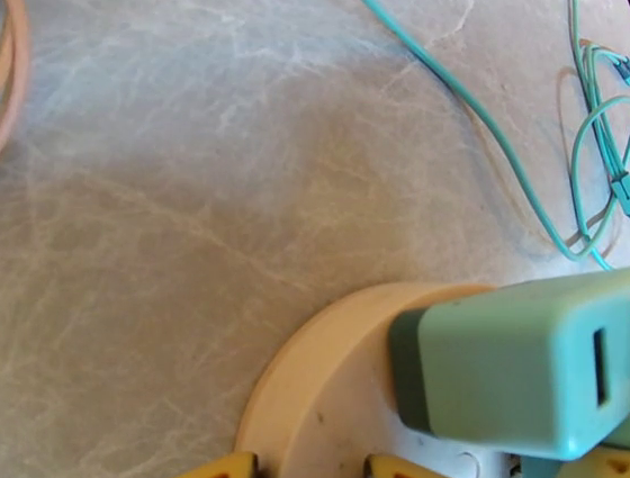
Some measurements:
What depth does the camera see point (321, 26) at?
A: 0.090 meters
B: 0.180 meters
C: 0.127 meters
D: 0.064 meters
C
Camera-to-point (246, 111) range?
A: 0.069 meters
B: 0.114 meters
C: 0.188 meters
B
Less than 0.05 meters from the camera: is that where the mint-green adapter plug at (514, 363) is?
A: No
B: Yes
A
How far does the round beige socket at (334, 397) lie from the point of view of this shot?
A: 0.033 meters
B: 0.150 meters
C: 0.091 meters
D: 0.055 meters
C
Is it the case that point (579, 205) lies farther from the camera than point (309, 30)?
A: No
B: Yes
B
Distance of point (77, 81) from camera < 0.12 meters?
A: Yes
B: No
A
